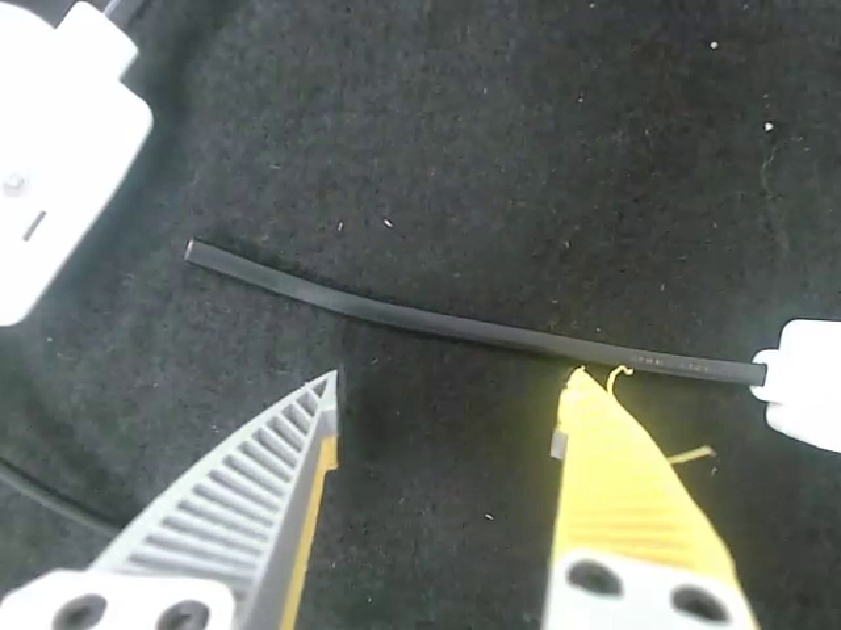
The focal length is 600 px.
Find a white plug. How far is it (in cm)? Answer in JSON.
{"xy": [804, 387], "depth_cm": 13.5}
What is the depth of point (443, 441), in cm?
14.0
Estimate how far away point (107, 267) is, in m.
0.127
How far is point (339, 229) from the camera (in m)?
0.133
